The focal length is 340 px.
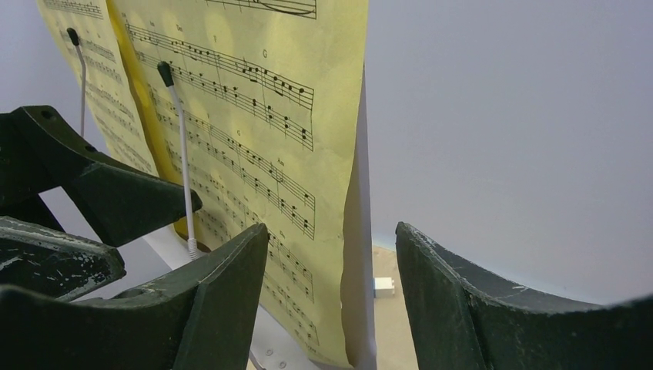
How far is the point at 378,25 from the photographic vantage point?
0.622 m

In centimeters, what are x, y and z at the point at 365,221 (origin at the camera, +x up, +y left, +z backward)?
(-1.3, -1.3, -13.2)

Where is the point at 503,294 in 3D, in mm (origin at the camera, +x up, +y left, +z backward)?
(-23, -38, -73)

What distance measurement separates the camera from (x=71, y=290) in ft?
0.434

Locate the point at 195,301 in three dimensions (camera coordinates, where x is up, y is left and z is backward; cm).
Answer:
(-2.6, 3.2, -7.8)

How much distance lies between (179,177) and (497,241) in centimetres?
68.4

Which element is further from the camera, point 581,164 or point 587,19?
point 581,164

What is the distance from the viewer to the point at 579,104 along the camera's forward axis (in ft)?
1.701

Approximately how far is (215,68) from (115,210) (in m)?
0.121

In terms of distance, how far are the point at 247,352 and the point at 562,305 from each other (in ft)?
0.322

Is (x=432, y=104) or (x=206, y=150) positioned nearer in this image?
(x=206, y=150)

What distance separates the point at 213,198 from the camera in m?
0.225

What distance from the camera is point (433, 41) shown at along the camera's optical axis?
0.584m

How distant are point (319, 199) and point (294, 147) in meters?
0.022

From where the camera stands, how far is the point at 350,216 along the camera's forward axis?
0.124 metres

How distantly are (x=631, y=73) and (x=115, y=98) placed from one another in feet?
2.093

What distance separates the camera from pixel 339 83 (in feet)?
0.320

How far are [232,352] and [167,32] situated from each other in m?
0.157

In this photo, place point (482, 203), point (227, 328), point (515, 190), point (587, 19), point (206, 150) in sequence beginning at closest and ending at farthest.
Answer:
1. point (227, 328)
2. point (206, 150)
3. point (587, 19)
4. point (515, 190)
5. point (482, 203)

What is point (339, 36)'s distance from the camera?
0.091m

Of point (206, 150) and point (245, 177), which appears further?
point (206, 150)

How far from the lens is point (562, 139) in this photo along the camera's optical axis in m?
0.555

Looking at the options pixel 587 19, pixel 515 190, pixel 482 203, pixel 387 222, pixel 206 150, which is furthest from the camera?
pixel 387 222
